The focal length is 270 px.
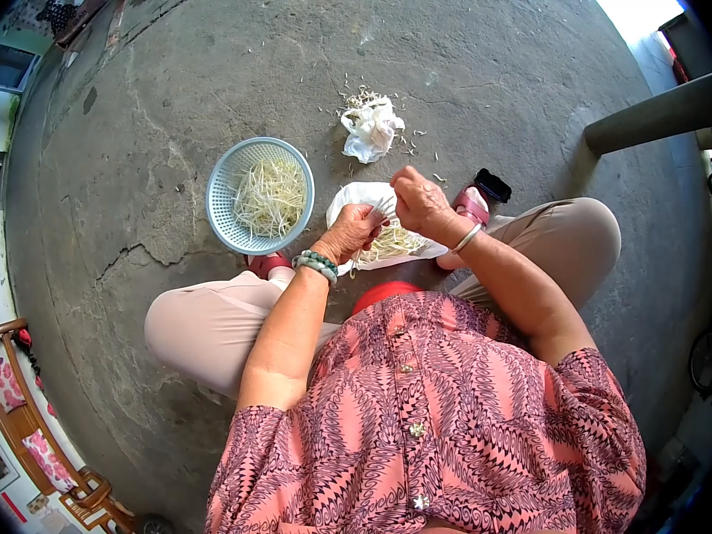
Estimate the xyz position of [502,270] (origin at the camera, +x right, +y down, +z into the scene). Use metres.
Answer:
(0.192, 0.005, 0.324)

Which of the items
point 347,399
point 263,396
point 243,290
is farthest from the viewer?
point 243,290

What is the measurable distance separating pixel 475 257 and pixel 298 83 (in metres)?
0.705

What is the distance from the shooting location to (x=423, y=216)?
1.236 ft

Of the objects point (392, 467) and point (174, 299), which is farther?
point (174, 299)

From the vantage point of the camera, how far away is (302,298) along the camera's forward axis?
0.359 meters

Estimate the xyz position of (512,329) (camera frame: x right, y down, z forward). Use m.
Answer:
(0.229, 0.092, 0.346)

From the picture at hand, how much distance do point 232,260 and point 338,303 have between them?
0.344 metres

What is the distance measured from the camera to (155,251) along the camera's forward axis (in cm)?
78.6

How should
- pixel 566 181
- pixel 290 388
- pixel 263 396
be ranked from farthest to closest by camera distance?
pixel 566 181 > pixel 290 388 > pixel 263 396

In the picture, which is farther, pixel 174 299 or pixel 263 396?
pixel 174 299

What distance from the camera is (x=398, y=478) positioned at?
15.9cm

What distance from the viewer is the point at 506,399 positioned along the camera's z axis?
184mm

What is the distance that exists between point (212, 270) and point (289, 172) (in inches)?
15.47

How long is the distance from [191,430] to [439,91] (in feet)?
5.384

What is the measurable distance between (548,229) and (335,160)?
542 mm

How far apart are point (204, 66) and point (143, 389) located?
141.9 centimetres

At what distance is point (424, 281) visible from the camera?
712 millimetres

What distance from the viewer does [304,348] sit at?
34.7 centimetres

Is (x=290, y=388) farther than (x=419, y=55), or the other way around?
(x=419, y=55)

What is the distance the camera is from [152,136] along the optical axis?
0.738m

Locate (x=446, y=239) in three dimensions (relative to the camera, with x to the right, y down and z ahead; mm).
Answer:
(128, -39, 370)

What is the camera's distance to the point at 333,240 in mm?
399
